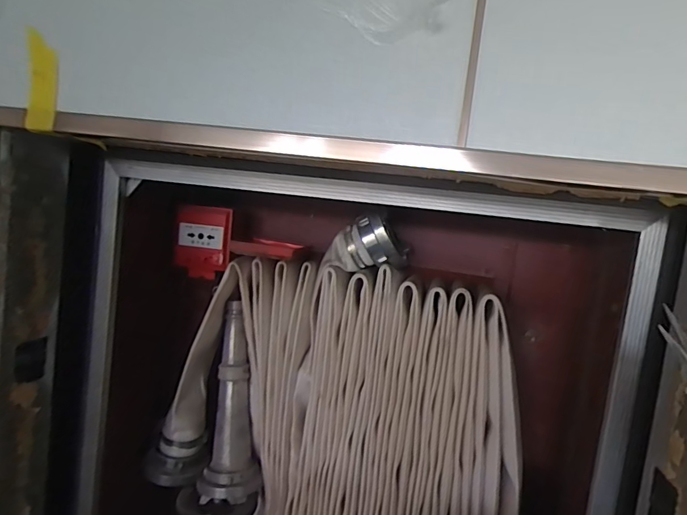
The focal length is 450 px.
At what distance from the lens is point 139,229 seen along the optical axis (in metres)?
0.616

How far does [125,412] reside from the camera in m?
0.607

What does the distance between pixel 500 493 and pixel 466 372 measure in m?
0.166

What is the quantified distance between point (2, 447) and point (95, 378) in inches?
4.37

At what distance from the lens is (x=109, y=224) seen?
55.7cm

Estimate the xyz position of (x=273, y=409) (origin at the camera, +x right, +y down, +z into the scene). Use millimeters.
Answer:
(-102, 222, 662)

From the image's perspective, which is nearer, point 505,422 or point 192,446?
point 505,422

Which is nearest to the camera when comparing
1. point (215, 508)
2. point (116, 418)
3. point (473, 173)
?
point (473, 173)

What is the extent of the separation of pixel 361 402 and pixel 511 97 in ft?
1.452

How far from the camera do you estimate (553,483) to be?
63.3 cm

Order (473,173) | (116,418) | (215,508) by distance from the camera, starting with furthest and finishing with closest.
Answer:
(215,508), (116,418), (473,173)

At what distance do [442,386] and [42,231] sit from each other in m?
0.513

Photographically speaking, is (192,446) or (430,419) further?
(192,446)

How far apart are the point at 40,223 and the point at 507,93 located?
45.5 cm

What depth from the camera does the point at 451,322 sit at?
0.607m

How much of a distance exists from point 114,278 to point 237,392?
0.862 feet

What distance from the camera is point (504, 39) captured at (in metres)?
0.347

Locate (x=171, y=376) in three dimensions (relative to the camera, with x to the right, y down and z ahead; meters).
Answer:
(-0.248, 0.172, 0.653)

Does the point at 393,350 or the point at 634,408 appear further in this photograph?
the point at 393,350

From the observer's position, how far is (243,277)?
0.666 metres

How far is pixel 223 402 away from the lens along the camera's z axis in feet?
2.278

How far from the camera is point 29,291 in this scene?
1.514 feet

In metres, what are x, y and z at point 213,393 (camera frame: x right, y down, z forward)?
(-0.205, 0.213, 0.711)
